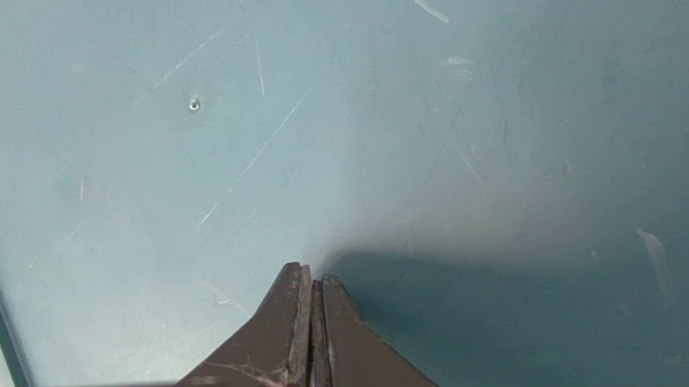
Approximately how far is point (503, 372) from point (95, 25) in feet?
0.506

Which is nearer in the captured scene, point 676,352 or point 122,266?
point 676,352

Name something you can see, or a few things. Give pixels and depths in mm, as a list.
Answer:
- teal organizer (374,80): 156 mm

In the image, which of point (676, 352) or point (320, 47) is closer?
point (676, 352)

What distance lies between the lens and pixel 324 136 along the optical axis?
162 mm

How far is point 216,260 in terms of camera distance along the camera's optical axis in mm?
175

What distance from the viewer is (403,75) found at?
6.01 inches

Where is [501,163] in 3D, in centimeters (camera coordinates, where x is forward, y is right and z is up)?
(14.2, 3.5, 0.7)

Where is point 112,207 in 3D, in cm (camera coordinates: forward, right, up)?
(19.2, -7.0, -0.4)

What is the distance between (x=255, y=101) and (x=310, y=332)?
8.1 centimetres

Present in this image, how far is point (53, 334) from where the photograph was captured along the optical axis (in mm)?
204

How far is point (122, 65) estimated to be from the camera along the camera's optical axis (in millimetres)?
191

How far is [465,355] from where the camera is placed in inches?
5.70

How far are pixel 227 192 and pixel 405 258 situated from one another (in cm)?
5.4

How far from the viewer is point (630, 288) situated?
130 millimetres

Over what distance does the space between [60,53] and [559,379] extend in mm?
174

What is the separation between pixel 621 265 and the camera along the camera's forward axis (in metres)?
0.131

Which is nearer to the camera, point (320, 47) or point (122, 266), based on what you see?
point (320, 47)
